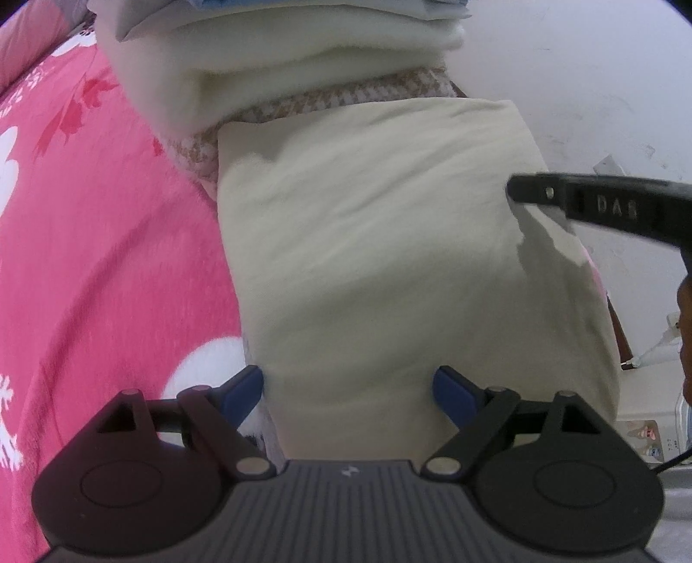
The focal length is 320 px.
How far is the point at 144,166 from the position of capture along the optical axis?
27.4 cm

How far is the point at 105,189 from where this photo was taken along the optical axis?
0.26 metres

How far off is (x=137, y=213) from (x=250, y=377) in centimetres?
24.3

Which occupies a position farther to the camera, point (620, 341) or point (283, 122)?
point (620, 341)

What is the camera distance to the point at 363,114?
0.17 metres

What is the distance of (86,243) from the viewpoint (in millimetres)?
243

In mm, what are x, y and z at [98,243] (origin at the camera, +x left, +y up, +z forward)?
(247, 59, 246)

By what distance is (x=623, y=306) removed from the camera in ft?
2.58

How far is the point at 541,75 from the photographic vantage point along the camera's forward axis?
25.18 inches

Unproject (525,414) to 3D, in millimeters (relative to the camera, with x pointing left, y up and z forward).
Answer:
(-53, -34, 85)

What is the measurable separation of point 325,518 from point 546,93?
1.06 meters

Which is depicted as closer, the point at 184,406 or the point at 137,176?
the point at 184,406

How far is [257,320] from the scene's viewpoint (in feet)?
0.50

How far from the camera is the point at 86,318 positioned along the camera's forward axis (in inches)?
9.05

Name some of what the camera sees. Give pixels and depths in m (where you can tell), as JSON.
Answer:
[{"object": "pink blanket", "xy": [107, 260], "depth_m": 0.245}, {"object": "folded beige garment", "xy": [389, 242]}]

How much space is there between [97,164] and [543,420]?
1.426 ft

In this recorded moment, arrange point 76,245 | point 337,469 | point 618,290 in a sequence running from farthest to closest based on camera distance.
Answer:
point 618,290, point 76,245, point 337,469

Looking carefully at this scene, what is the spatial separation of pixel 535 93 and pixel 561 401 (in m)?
1.02
